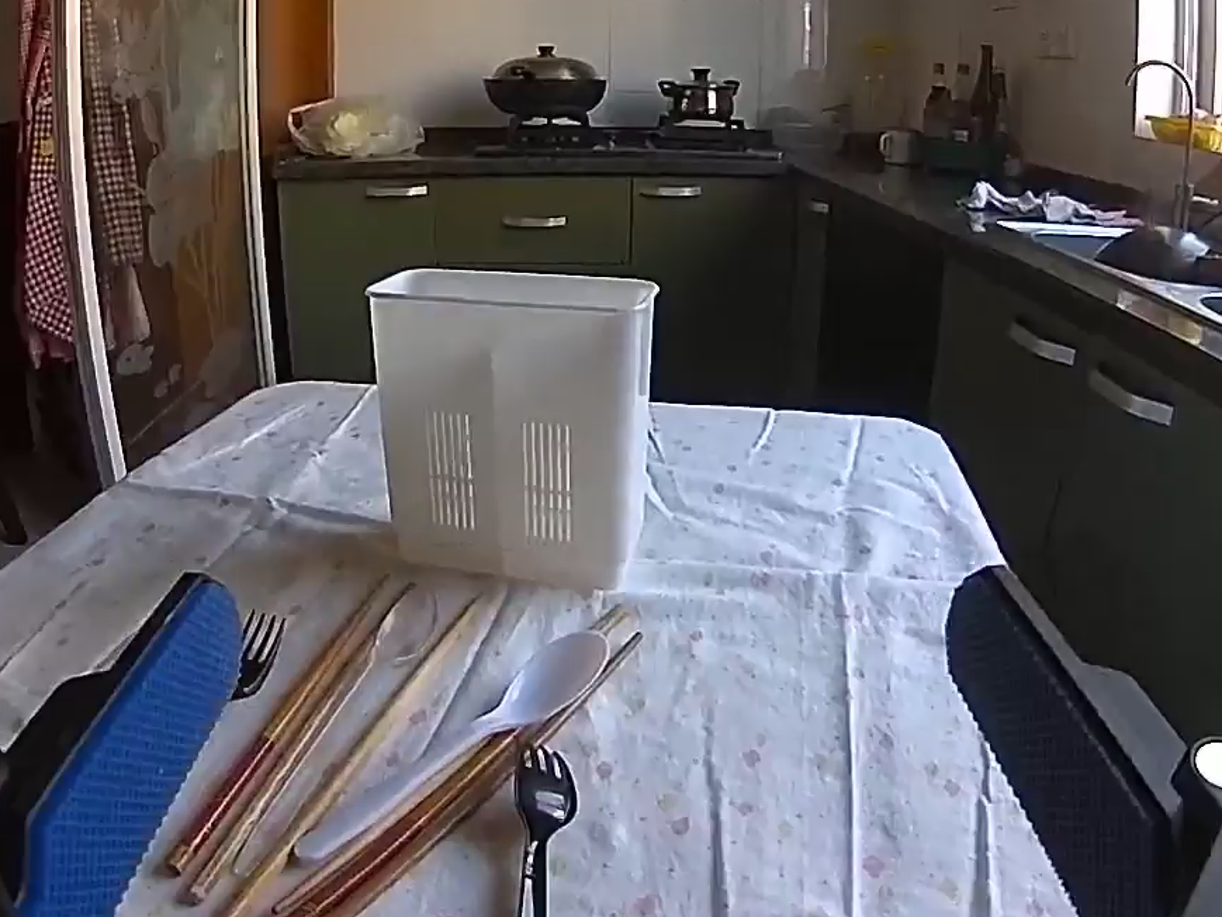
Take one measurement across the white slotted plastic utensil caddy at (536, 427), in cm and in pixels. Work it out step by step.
Real span ~ 14.1 cm
Edges: (381, 418), (646, 435)
Span in pixels = sqrt((646 - 381)**2 + (435 - 418)**2) = 266 px
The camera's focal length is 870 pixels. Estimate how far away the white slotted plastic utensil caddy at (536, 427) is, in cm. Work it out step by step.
Depth = focal length * real span / span in pixels = 870 * 14.1 / 266 = 46.1 cm
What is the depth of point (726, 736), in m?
0.34
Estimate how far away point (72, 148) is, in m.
1.13
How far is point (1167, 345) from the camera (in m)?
0.65
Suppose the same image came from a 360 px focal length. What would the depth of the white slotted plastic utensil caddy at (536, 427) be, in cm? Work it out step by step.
Depth = focal length * real span / span in pixels = 360 * 14.1 / 266 = 19.1 cm
